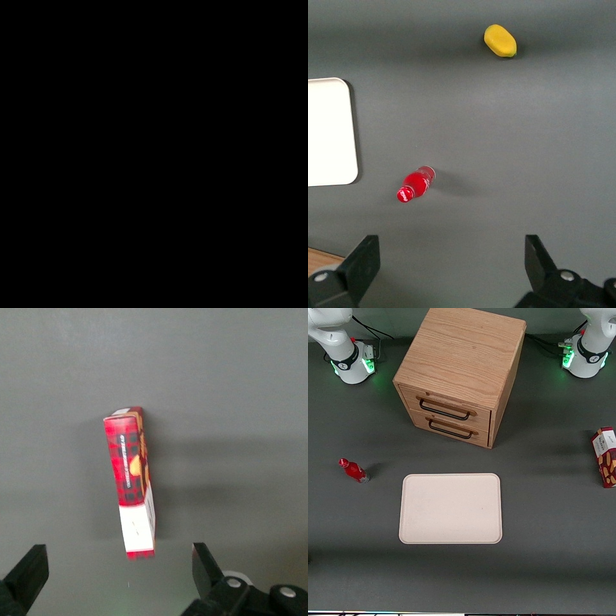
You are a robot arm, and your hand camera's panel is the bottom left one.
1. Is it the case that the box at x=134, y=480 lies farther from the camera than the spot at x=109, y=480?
No
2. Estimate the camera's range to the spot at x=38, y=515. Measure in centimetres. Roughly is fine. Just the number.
46
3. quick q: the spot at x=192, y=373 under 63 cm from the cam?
Yes
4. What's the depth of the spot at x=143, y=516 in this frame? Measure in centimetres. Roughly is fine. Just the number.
34
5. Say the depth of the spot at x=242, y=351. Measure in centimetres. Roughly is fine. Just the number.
37
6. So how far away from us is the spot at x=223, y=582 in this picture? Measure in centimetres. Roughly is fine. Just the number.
10
